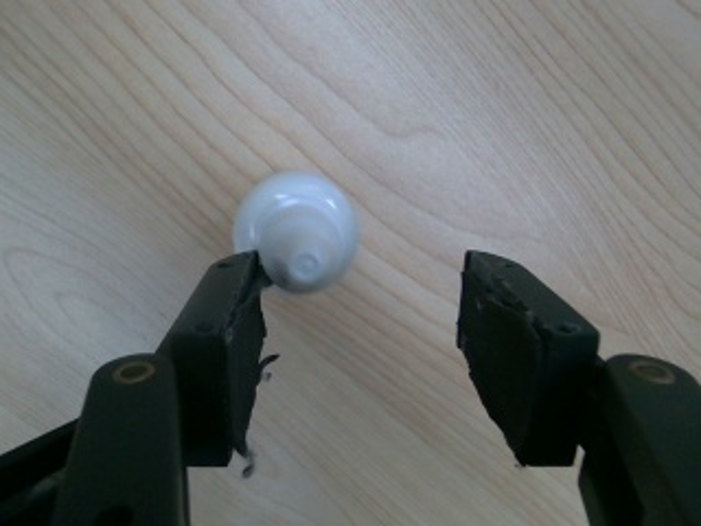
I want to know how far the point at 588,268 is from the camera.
Approx. 18.0 cm.
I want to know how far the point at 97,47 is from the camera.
Approx. 14.1 cm.
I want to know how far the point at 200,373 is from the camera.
Approx. 7.1 cm.
